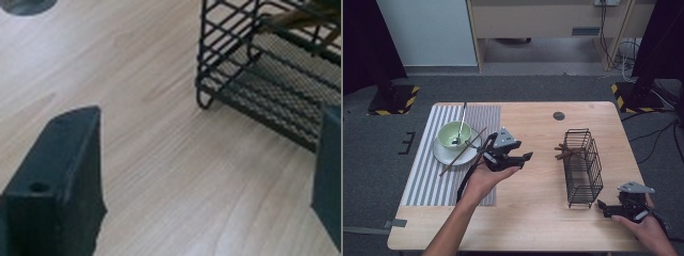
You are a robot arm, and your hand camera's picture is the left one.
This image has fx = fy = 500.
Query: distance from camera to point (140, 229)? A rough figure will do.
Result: 28 cm
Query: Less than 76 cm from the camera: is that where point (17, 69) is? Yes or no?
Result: Yes
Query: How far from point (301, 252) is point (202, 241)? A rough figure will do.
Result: 5 cm
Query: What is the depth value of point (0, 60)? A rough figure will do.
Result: 37 cm
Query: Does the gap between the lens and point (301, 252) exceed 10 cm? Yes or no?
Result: Yes
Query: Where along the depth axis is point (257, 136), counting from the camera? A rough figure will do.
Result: 33 cm
